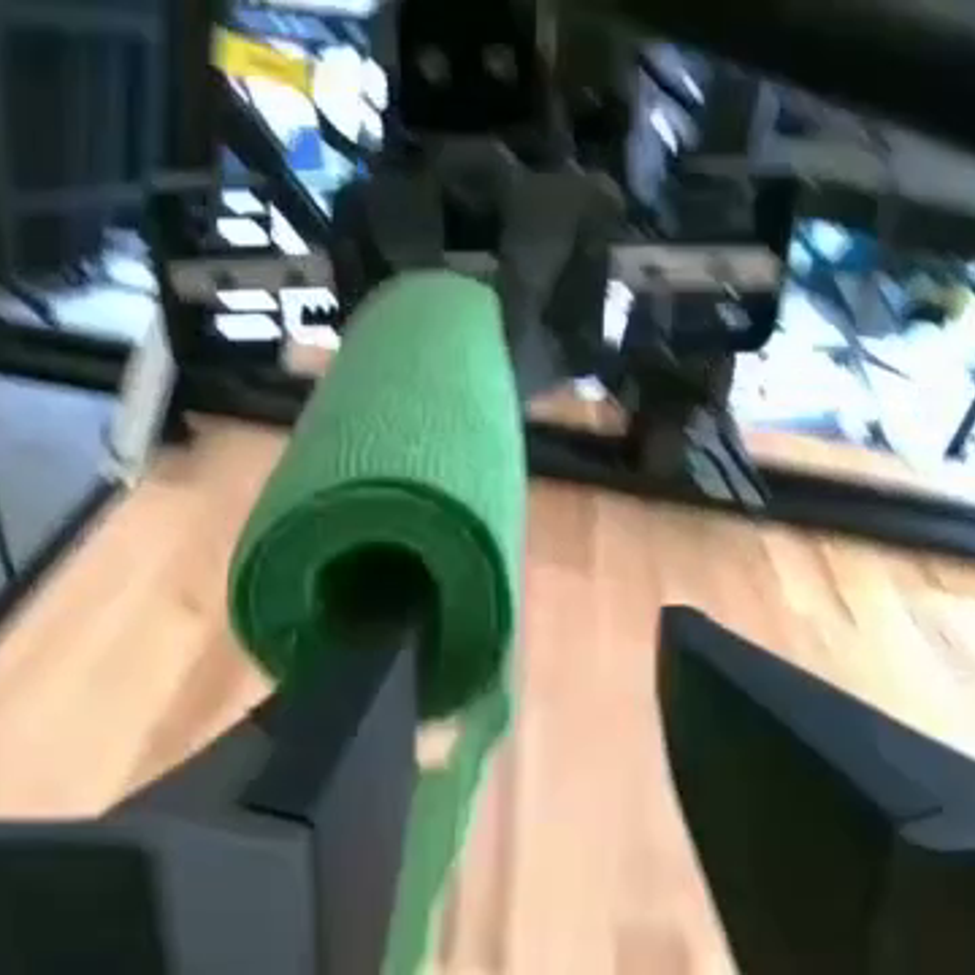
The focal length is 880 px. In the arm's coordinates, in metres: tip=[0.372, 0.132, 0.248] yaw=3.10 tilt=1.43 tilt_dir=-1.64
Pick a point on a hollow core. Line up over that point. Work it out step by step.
Hollow core: pixel (366, 586)
Going straight down, the gripper lands: below the picture
Offset right in the picture ≈ -0.023 m
Offset up in the picture ≈ 0.002 m
Picture right, in the arm's axes = (cos(yaw), sin(yaw)) = (cos(3.10), sin(3.10)) = (-0.999, 0.042)
Picture up, in the arm's axes = (-sin(yaw), cos(yaw)) = (-0.042, -0.999)
Move = offset right × picture right + offset up × picture up = -0.023 × (-0.999, 0.042) + 0.002 × (-0.042, -0.999) = (0.023, -0.003) m
Goal = tip + move = (0.372, 0.132) + (0.023, -0.003) = (0.395, 0.129) m
Length of the move = √(0.023² + (-0.003)²) = 0.023 m
Lined up to begin with (within 0.02 m)? 0.023 ≥ 0.02, so no
